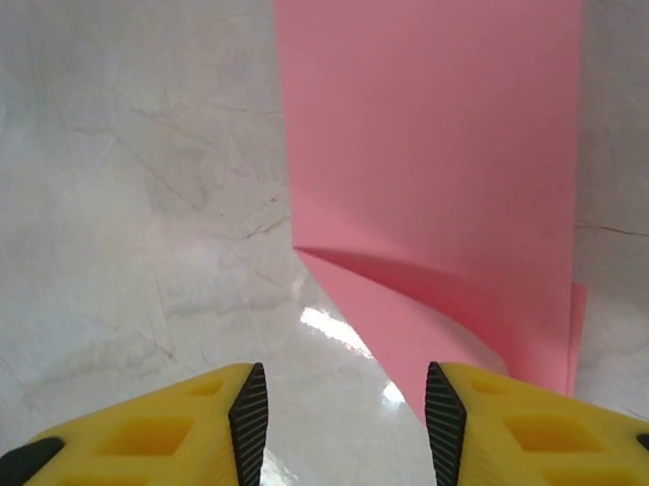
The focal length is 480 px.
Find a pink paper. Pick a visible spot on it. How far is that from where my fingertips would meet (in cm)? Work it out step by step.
Where the fingertips would meet: at (345, 386), depth ≈ 9.3 cm
Pink paper: at (428, 30), depth ≈ 14.0 cm
Ahead = object depth − fingertip depth = 14.0 − 9.3 = 4.7 cm
Right of the fingertips ≈ 2.5 cm
Down from the fingertips ≈ -8.7 cm
Total distance = √(ahead² + right² + down²) = √(4.7² + 2.5² + (-8.7)²) = 10.2 cm
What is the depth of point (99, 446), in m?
0.06
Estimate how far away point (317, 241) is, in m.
0.17
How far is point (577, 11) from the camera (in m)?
0.12
